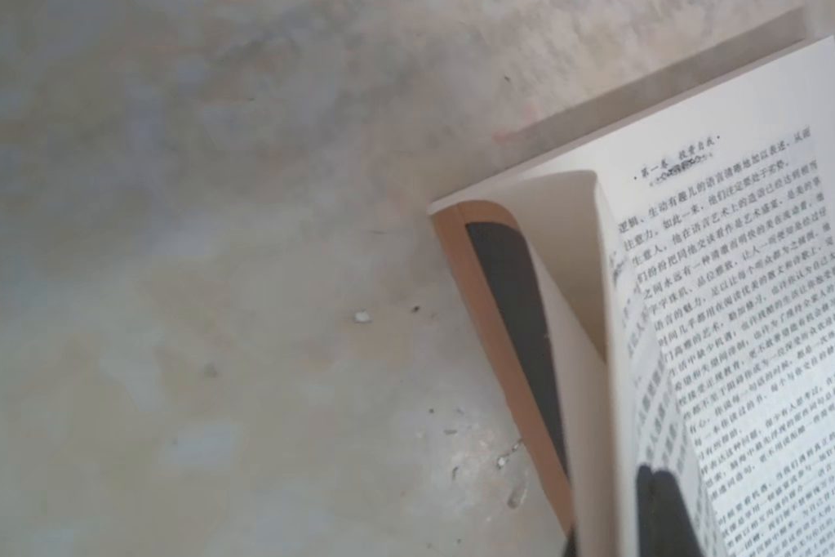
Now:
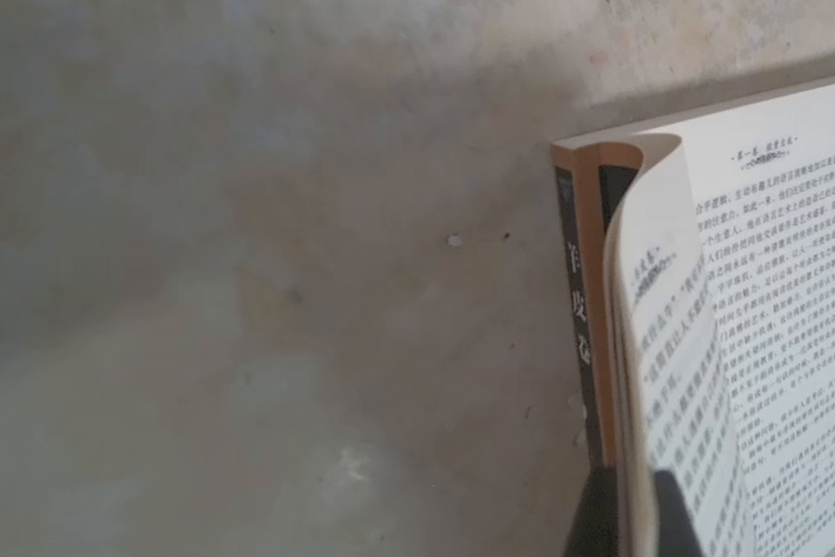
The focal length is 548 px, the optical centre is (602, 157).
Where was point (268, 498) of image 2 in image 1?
[204, 543]
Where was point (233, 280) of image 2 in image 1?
[157, 360]
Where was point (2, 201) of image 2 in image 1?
out of view
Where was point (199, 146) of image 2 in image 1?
[117, 252]
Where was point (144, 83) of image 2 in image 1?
[67, 206]
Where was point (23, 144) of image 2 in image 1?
out of view
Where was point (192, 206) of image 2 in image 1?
[115, 300]
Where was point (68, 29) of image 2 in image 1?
[4, 170]
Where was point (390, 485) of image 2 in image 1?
[319, 536]
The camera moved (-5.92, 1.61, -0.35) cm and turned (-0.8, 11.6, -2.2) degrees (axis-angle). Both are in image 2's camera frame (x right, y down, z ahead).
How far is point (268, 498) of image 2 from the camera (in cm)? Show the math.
Match in image 1: (204, 543)
Lens distortion: small, but non-square pixels can throw off triangulation
Depth by eye ~ 12.4 cm
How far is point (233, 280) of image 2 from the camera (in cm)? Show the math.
Match in image 1: (157, 360)
Lens distortion: small, but non-square pixels can throw off triangulation
Depth by eye ~ 11.3 cm
